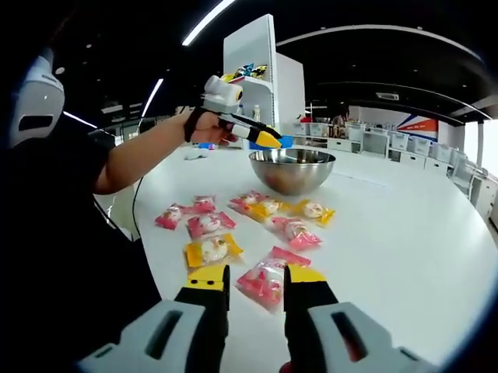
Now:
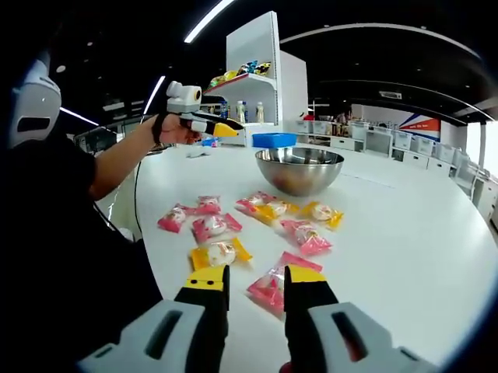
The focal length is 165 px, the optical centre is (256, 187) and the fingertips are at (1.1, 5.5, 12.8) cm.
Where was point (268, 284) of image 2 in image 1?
[257, 276]
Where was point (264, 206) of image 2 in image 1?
[257, 204]
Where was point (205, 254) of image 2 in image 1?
[199, 248]
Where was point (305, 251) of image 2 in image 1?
[294, 246]
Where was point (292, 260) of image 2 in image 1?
[282, 255]
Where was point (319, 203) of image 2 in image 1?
[310, 202]
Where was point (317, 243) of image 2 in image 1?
[306, 239]
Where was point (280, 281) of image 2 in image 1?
[269, 274]
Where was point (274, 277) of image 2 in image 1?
[262, 269]
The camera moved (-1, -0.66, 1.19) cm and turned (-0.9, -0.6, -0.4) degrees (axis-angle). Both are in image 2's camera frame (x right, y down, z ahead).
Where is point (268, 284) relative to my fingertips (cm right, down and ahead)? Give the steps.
Match in image 1: (257, 276)
Lens distortion: too large to triangulate
Depth: about 14.1 cm
Right of the camera: about 1.3 cm
Down from the camera: about 9.6 cm
Offset = (right, down, depth) - fingertips = (1.3, 9.6, 14.1) - (1.1, 5.5, 12.8) = (0.2, 4.1, 1.3) cm
If I closed now, would that point be between the fingertips? no
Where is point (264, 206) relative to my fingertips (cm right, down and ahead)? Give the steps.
Match in image 1: (257, 204)
Lens distortion: small
With the camera's turn undone = (257, 204) rotated by (0.9, 0.6, 0.4) degrees = (259, 201)
Disparity in x = 259 - 264 = -5 px, too small to triangulate
Depth: about 29.1 cm
Right of the camera: about 1.6 cm
Down from the camera: about 3.4 cm
Offset = (right, down, depth) - fingertips = (1.6, 3.4, 29.1) - (1.1, 5.5, 12.8) = (0.5, -2.1, 16.3) cm
If I closed now, would that point be between the fingertips? no
